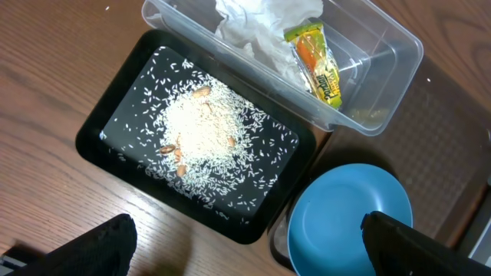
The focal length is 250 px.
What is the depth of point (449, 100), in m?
0.43
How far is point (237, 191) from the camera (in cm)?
37.3
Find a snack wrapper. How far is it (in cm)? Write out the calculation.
Location: (305, 37)
Opposite edges: (303, 72), (335, 61)
Apparent size = √((335 - 303)² + (72 - 61)²) = 34 px
Physical size ≈ 4.9 cm
Depth = focal length · physical size / apparent size = 250 · 4.9 / 34 = 36.0 cm
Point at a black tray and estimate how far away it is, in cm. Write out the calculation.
Location: (100, 153)
Opposite edges: (110, 84), (291, 192)
Apparent size = √((291 - 110)² + (192 - 84)²) = 211 px
Physical size ≈ 29.7 cm
Depth = focal length · physical size / apparent size = 250 · 29.7 / 211 = 35.2 cm
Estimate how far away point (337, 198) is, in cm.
40.2
